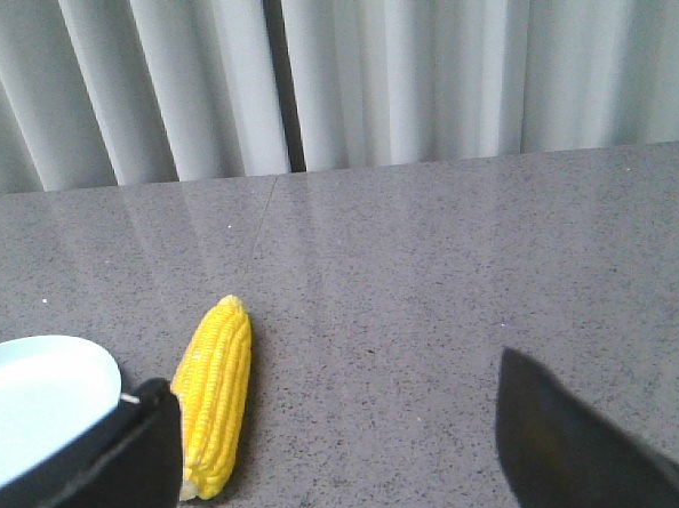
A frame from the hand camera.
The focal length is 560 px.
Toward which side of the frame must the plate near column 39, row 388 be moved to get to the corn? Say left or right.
Right.
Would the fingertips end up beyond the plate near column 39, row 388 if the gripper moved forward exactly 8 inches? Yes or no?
No.
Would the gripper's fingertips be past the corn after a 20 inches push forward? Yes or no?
Yes.
